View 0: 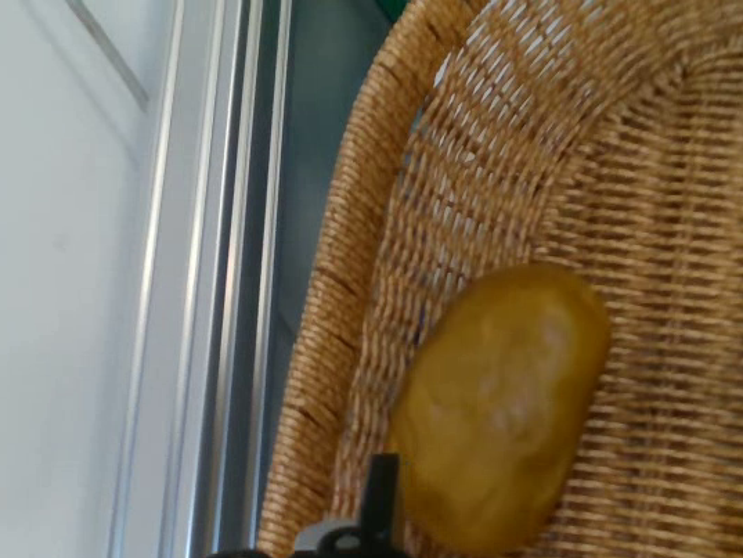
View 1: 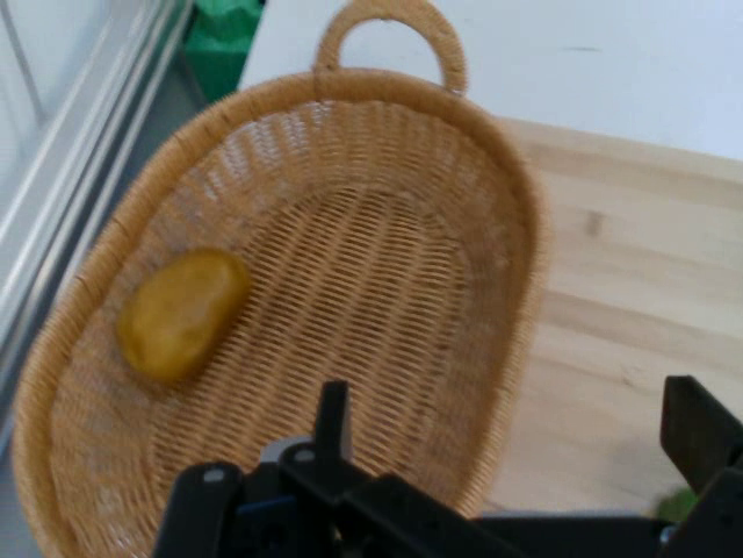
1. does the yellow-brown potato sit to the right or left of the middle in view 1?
left
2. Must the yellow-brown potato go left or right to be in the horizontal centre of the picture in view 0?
left
